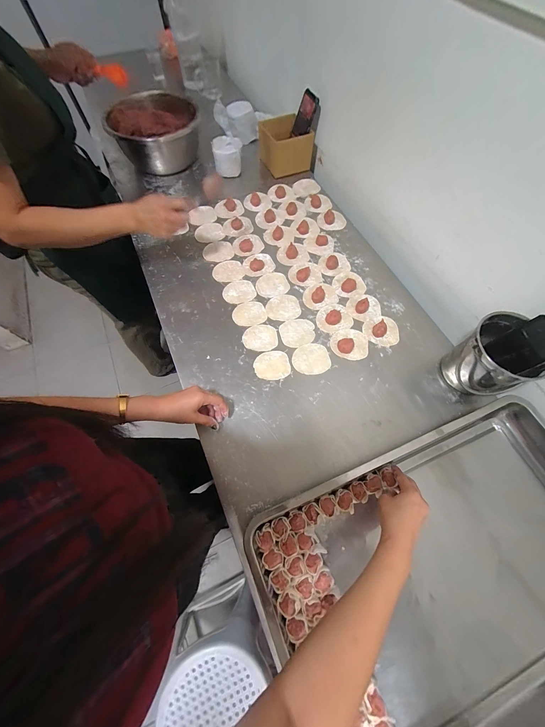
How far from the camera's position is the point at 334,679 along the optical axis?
0.248 meters

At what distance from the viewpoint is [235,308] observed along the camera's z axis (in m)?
0.636

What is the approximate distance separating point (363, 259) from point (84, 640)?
0.795 m

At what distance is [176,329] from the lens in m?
0.611

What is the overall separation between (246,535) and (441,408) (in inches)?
17.91

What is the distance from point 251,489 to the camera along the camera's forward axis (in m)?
0.479

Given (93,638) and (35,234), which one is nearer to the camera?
(93,638)

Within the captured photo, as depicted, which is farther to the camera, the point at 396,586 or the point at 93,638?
the point at 396,586

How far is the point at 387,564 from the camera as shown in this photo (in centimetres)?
33.1

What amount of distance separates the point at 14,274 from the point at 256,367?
59.38 inches

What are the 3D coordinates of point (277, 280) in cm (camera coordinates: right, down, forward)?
(1.5, -21.4, 67.2)

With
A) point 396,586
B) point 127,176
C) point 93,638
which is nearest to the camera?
point 93,638

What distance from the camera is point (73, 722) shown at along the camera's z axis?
0.422ft

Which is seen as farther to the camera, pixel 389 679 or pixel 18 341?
pixel 18 341

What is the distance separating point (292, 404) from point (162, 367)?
898 millimetres

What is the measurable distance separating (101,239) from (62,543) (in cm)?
58.9

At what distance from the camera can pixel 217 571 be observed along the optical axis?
1.058m

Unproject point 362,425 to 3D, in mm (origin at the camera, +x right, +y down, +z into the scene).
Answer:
(183, 125, 522)

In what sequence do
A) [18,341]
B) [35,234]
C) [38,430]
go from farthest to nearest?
[18,341]
[35,234]
[38,430]

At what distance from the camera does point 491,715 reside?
353mm

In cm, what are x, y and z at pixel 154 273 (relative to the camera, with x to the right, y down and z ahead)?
(-30.3, -23.0, 67.3)

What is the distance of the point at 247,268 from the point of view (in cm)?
68.5

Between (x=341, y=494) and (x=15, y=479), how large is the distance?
42.7cm
